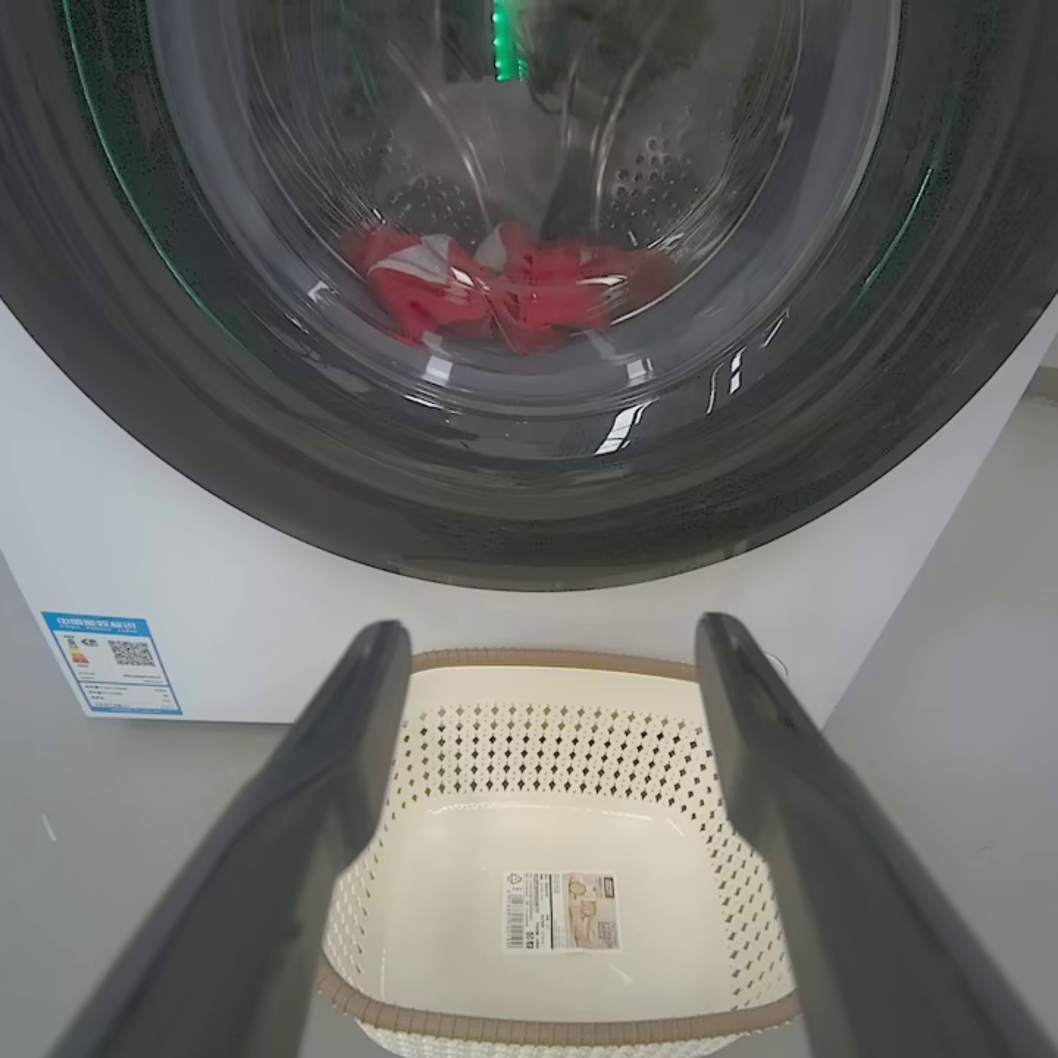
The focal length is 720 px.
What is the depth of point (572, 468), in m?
0.375
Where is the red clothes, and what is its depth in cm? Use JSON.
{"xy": [501, 285], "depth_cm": 43.1}
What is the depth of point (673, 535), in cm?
39.2
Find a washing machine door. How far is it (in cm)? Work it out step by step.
Pixel: (77, 366)
Opposite edges: (0, 294), (1054, 294)
Size in the image = 1054 − 0 = 1054 px
Actual size ≈ 46.1 cm
Depth = focal length × actual size / size in the image = 720 × 46.1 / 1054 = 31.5 cm
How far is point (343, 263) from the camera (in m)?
0.401
